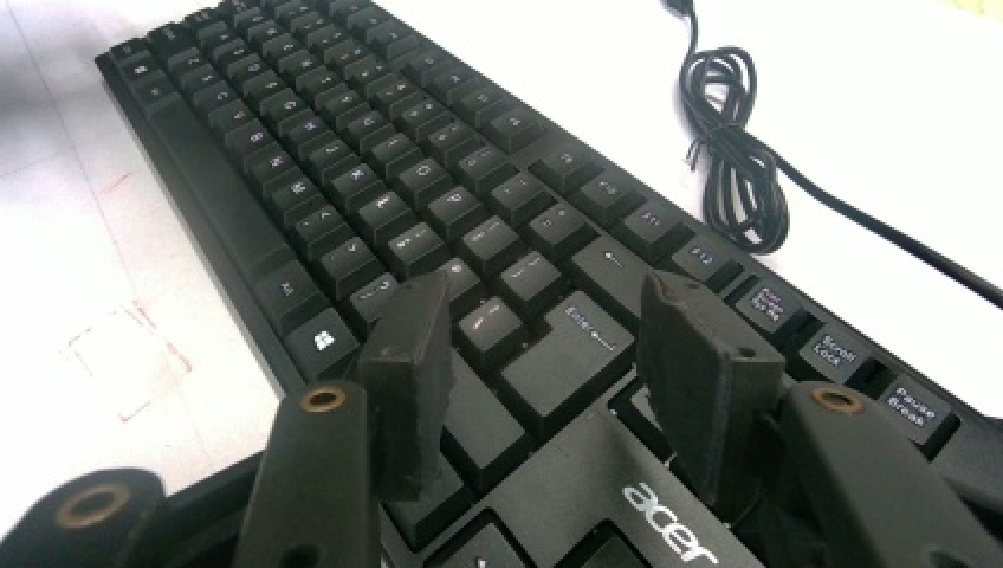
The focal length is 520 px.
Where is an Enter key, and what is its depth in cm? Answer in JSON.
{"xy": [568, 356], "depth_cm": 13.4}
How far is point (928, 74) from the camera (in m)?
0.23
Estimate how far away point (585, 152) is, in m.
0.18
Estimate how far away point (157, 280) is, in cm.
18.5
